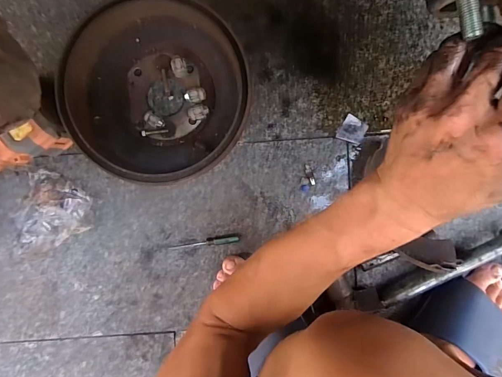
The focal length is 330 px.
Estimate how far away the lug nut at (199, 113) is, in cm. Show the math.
Edge pixels: (187, 112), (209, 112)
Actual span ≈ 3.5 cm
Apparent span = 209 − 187 = 22 px
Distance = focal length × actual span ÷ apparent span = 330 × 3.5 ÷ 22 = 52.5 cm
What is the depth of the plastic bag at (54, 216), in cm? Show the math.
Edge pixels: (44, 169), (44, 253)
Actual span ≈ 13.1 cm
Apparent span = 253 − 169 = 84 px
Distance = focal length × actual span ÷ apparent span = 330 × 13.1 ÷ 84 = 51.5 cm
